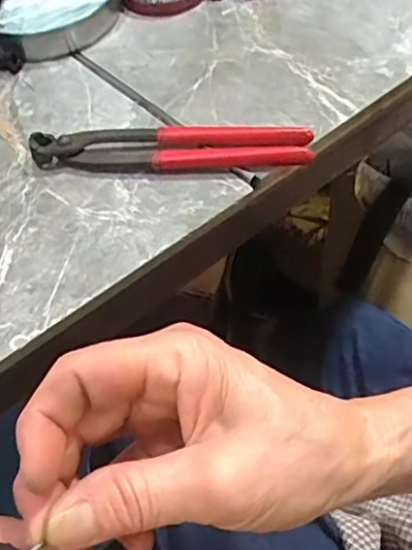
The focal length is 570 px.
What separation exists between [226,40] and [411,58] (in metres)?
0.154

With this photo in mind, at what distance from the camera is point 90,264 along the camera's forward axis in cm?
37.1

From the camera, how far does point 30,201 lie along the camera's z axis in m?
0.408

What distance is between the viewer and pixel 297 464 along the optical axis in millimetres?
188

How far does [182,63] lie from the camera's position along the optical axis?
500mm

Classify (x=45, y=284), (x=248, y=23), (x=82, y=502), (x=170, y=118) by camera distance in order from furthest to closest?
(x=248, y=23)
(x=170, y=118)
(x=45, y=284)
(x=82, y=502)

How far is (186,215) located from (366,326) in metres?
0.334

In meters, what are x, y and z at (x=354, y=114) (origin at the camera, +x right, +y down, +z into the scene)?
(0.111, -0.119, 0.451)

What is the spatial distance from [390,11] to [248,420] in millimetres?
461

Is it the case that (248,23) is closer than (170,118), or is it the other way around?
(170,118)

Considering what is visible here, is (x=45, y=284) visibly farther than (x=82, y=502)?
Yes

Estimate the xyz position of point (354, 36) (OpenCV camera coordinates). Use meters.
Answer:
(0.123, -0.198, 0.507)

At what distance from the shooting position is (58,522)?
0.176 meters

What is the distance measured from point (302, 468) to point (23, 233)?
0.889 feet

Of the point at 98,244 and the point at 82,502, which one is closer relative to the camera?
the point at 82,502

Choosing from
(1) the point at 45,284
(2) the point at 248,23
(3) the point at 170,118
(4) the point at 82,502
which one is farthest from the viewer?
(2) the point at 248,23

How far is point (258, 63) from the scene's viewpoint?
1.627ft

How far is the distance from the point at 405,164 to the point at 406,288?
0.160m

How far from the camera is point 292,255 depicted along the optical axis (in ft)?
3.702

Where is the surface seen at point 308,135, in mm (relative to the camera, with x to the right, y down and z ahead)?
(73, -99, 426)

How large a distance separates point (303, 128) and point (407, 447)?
27.0 cm

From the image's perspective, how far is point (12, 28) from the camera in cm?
51.4

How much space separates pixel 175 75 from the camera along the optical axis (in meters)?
0.492
